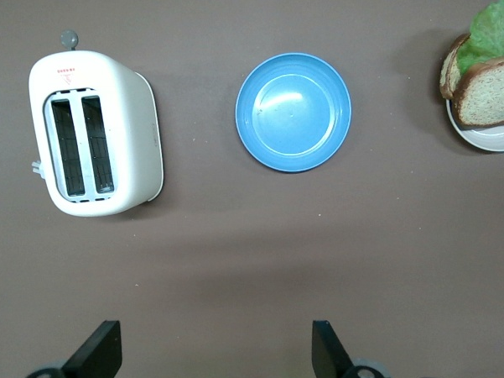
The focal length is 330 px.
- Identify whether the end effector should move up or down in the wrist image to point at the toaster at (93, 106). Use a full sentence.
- To face the toaster at (93, 106) head-on, the arm should shift in its camera frame up.
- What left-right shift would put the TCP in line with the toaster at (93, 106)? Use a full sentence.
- For the fingers to line up with the toaster at (93, 106), the hand should shift 7.6 inches to the left.
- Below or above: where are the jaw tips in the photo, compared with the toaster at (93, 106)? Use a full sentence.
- In the photo, the jaw tips are below the toaster at (93, 106).
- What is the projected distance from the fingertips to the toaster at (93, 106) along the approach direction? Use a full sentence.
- The forward distance from the fingertips along the approach axis to the toaster at (93, 106) is 12.1 inches.
